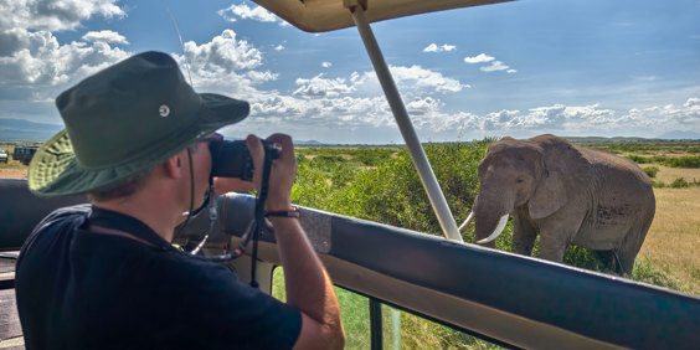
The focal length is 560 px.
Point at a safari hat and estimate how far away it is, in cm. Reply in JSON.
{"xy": [125, 124], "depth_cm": 80.5}
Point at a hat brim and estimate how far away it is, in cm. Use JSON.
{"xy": [82, 180], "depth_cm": 82.9}
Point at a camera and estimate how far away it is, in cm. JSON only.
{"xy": [236, 158], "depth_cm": 91.9}
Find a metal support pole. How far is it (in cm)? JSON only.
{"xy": [407, 127], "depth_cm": 148.3}
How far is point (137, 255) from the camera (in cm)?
75.0
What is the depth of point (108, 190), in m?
0.81
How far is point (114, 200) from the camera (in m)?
0.81
